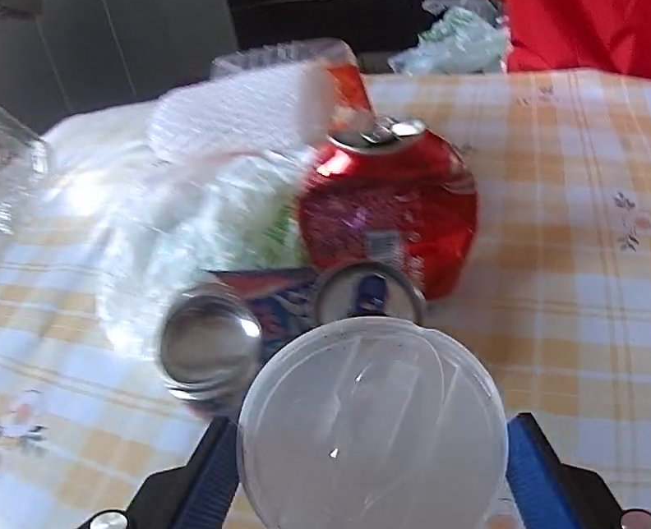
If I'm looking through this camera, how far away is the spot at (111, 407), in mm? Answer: About 275 mm.
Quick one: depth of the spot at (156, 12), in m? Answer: It's about 1.947 m away.
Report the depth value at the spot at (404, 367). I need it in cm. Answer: Roughly 13.1 cm from the viewpoint.
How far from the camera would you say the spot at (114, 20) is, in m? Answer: Somewhere near 1.717 m.
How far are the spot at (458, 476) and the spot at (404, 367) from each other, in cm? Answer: Estimated: 3.2 cm.
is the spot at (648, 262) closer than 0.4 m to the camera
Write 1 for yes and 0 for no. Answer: 1
